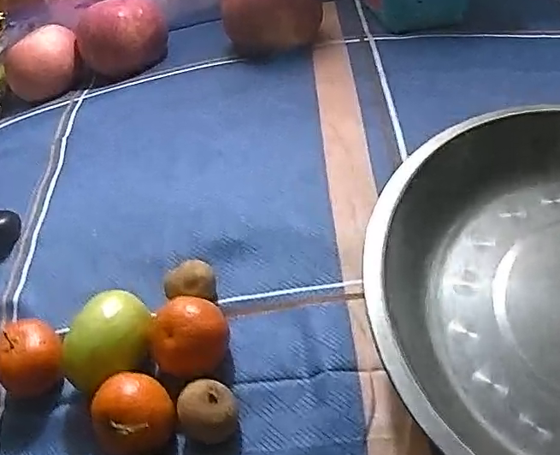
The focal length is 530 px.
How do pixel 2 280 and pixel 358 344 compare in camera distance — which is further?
pixel 2 280

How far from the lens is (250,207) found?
293 mm

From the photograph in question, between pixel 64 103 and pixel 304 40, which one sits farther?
pixel 64 103

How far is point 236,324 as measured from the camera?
248 mm

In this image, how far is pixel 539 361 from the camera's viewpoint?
20.8 centimetres

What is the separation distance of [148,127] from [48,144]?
3.53 inches

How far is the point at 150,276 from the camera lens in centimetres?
27.7

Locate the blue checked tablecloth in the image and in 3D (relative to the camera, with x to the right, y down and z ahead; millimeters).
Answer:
(245, 152), at (-22, -47, 325)

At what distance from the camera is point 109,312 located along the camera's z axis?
0.23 metres

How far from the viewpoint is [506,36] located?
0.38 metres

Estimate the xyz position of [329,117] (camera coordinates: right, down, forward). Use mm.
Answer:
(31, -71, 333)

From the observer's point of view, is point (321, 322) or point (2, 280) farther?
point (2, 280)

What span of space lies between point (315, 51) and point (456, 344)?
257 mm

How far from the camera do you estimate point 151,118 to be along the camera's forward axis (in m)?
0.37

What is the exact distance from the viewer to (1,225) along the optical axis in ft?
1.02

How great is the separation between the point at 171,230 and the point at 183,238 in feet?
0.04

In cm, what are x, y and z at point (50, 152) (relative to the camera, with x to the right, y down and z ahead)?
(-17.8, -6.2, 37.7)

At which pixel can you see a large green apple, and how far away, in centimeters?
(106,340), 22.0 centimeters

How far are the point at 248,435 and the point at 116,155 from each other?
8.78 inches
